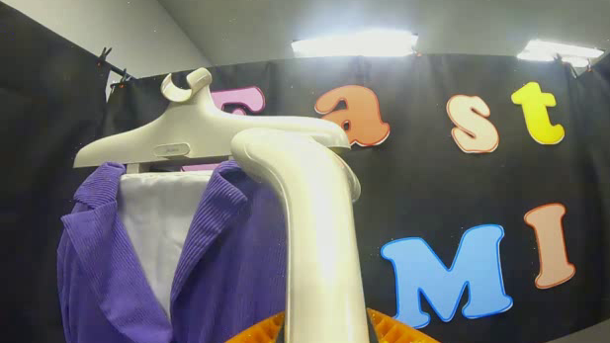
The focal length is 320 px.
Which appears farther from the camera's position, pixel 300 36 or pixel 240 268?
pixel 300 36

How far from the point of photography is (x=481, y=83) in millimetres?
993

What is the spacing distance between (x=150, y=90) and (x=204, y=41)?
2.38 m

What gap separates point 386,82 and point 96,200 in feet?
3.15

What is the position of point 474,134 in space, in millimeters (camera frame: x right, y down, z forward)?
(533, -134, 924)

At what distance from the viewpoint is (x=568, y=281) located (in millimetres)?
708

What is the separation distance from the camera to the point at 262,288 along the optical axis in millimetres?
269

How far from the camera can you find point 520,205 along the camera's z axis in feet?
2.70

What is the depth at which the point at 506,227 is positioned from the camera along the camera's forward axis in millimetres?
806

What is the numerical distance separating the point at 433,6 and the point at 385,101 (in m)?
2.15

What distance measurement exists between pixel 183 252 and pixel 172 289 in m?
0.05

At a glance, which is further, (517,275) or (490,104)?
(490,104)

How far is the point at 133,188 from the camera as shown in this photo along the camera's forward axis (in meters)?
0.33

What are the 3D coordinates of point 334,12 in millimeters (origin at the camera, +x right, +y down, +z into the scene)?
(249, -1683, 2647)

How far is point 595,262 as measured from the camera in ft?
2.31

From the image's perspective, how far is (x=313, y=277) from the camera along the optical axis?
118 mm

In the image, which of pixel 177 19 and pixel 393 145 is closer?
pixel 393 145
